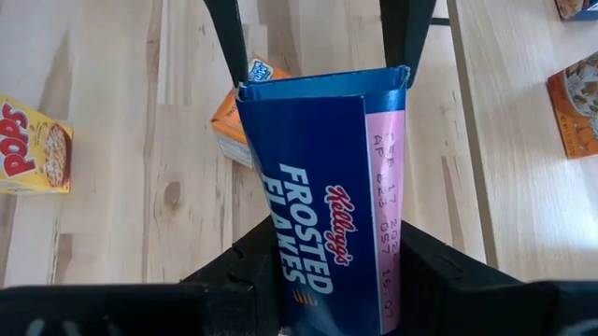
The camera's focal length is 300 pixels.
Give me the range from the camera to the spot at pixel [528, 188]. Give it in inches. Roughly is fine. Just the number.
9
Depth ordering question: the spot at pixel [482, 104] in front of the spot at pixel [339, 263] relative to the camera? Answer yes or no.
no
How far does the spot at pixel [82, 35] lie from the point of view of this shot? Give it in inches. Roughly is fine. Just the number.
14
